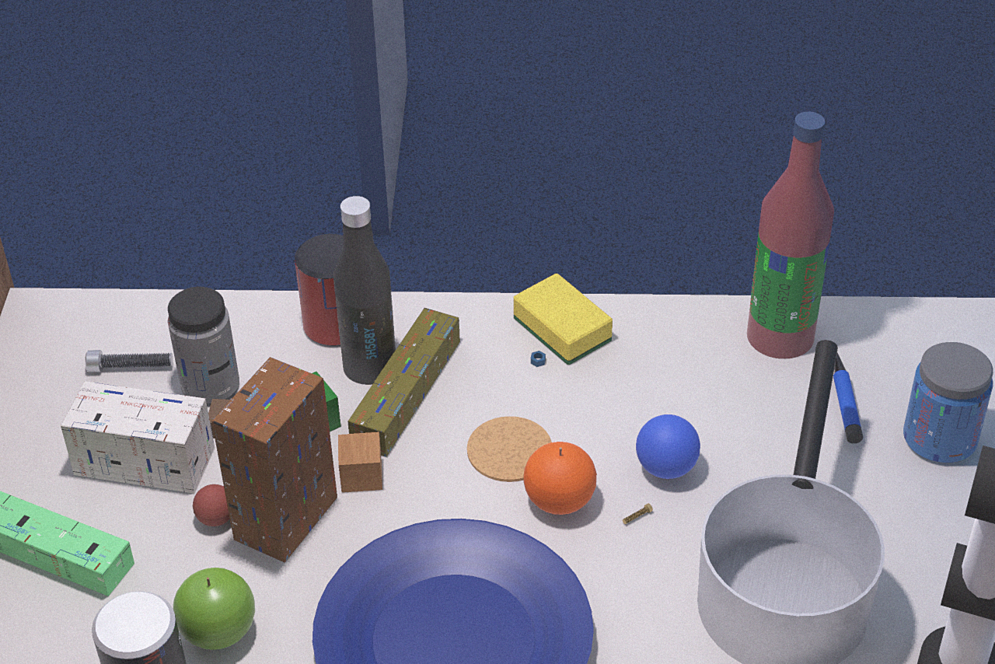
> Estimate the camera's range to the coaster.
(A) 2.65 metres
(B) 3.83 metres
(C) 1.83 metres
C
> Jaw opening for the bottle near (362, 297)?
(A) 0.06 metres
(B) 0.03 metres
A
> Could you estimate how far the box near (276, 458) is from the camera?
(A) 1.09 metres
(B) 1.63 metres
B
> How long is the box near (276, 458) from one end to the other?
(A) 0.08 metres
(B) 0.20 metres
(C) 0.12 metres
B
